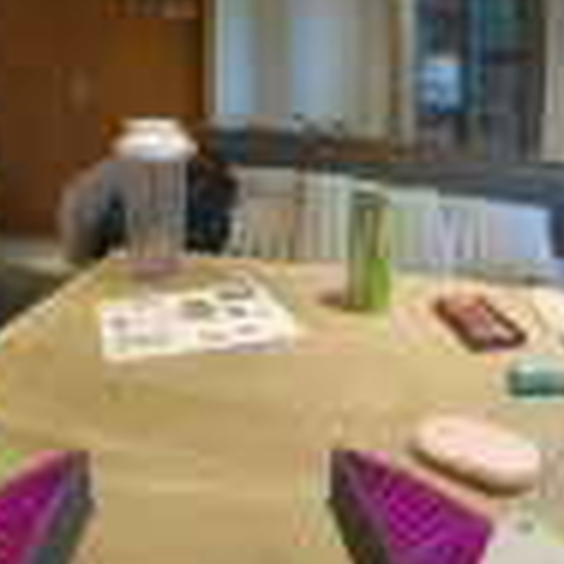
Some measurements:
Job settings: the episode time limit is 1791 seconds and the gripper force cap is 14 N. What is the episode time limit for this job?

The episode time limit is 1791 seconds.

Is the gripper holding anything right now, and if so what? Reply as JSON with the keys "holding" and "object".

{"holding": false, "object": null}

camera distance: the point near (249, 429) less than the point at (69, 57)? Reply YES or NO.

YES

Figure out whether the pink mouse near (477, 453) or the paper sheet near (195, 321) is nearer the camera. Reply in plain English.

The closer one is the pink mouse.

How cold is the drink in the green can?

Can't tell from a photo.

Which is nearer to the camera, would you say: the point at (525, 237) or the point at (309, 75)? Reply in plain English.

It's the point at (525, 237).

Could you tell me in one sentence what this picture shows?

A gripper with purple jaws reaches over a wooden table with a clear shaker cup, a green can, a sheet of stickers and a few small items, in front of a sofa with striped cushions.

